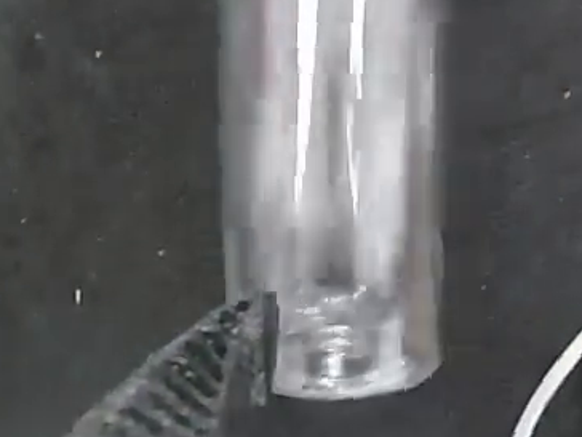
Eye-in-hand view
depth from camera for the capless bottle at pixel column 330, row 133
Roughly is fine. Around 14 centimetres
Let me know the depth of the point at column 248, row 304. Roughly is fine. Around 13 centimetres
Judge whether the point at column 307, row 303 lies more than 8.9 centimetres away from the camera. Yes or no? Yes
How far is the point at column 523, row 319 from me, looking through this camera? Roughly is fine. Around 16 centimetres
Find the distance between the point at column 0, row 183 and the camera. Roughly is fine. Around 16 centimetres
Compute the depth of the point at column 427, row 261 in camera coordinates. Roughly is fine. Around 16 centimetres
